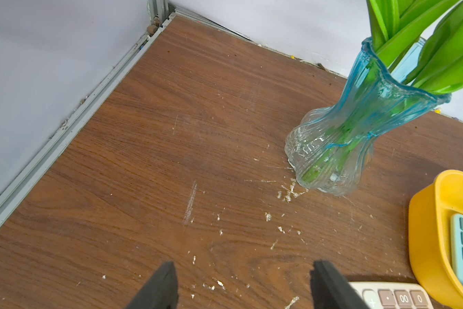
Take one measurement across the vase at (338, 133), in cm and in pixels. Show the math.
Actual size ≈ 18.4 cm
Edges: (296, 174), (417, 60)
Apparent size = √((417 - 296)² + (174 - 60)²) = 166 px
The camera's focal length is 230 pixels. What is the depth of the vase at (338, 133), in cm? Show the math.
Depth = focal length · actual size / apparent size = 230 · 18.4 / 166 = 25.5 cm
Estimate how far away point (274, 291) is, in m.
0.267
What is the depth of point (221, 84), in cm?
41.1
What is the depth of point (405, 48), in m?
0.188
